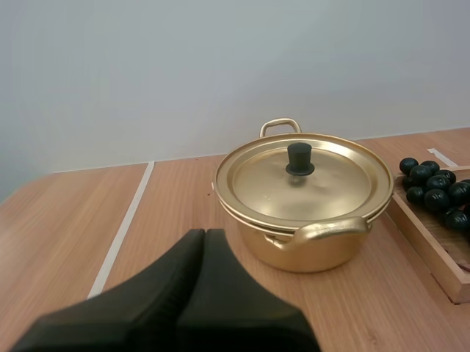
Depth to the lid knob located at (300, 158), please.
26.9 centimeters
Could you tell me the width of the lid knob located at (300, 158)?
2.1 centimeters
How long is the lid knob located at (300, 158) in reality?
3.2 centimeters
